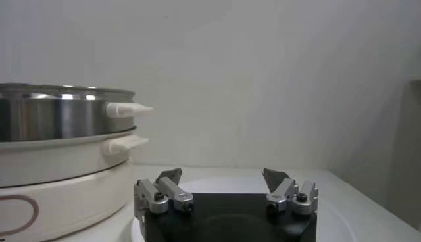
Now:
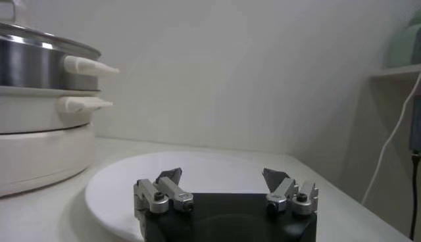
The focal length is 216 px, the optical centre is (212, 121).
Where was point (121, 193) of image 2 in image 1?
hidden
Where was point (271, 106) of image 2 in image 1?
[302, 122]
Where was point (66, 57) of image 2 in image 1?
[108, 105]
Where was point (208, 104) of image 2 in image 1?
[237, 125]
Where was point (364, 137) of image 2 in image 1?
[412, 147]
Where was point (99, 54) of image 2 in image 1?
[133, 95]
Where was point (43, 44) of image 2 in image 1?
[87, 96]
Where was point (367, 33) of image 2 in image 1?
[402, 36]
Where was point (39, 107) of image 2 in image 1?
[86, 153]
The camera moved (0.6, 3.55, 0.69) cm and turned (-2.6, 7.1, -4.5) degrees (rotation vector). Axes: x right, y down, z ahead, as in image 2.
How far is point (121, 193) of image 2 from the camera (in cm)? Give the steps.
In image 1: hidden, so can't triangulate
Depth ≈ 30.0 cm
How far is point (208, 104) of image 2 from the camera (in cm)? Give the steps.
In image 1: (237, 125)
Lens distortion: small
Corrected for the turn = (237, 125) rotated by (2.6, -7.1, 4.5) degrees = (210, 116)
Parallax in y = 116 - 104 = 12 px
Pixels from centre = 116 - 121 = -5 px
Depth = (focal length · move down - pixels from centre · move ahead) / parallax = (216 · 3.55 - (-5) · 0.69) / 12 = (766.8 - (-3.45)) / 12 = 770.25 / 12 = 64.2 cm
